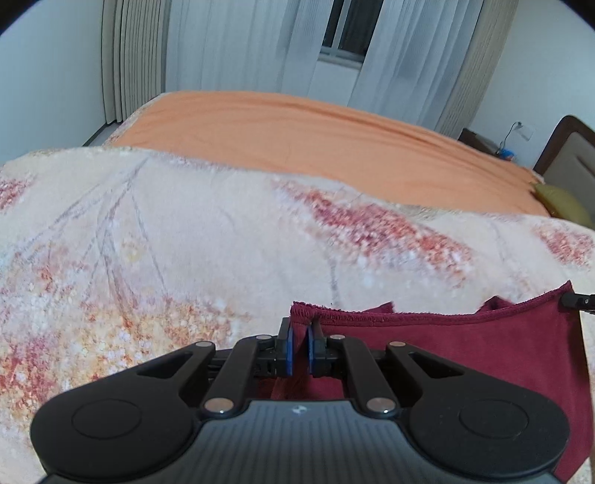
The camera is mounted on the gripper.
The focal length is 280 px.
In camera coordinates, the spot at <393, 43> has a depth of 155.0 cm.
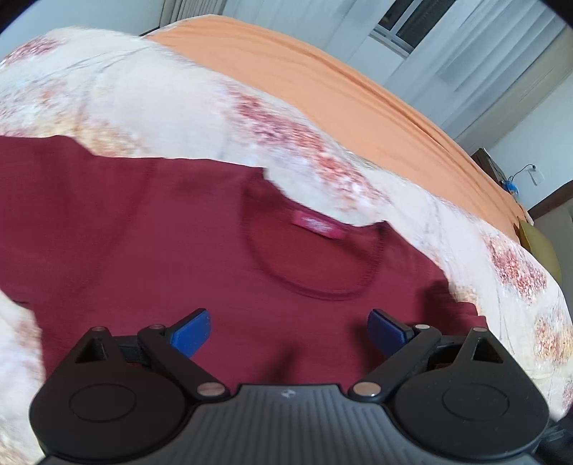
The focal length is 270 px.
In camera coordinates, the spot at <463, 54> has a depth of 135.4 cm.
